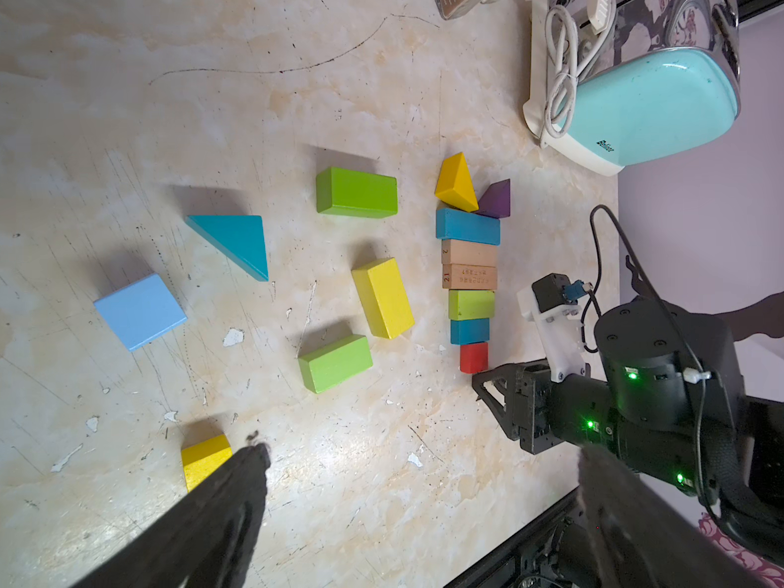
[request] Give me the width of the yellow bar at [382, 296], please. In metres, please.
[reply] 0.039 m
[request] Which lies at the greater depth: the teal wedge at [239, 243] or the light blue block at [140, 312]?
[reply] the teal wedge
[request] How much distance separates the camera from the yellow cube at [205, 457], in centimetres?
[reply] 20.1 cm
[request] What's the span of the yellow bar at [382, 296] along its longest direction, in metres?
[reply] 0.063 m
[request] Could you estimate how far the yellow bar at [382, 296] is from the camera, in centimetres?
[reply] 27.5 cm
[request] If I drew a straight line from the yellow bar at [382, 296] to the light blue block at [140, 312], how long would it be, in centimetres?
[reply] 15.4 cm
